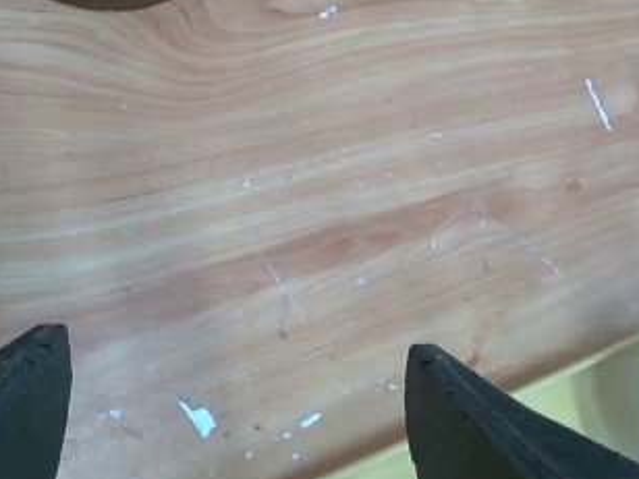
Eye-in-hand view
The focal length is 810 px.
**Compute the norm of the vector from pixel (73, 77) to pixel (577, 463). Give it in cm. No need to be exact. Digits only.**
20

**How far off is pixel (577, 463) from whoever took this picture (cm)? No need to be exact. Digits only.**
9

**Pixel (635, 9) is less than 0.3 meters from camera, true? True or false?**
False.

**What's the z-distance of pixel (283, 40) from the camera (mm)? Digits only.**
297

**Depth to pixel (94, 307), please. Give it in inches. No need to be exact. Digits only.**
9

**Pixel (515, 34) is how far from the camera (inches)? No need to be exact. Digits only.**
15

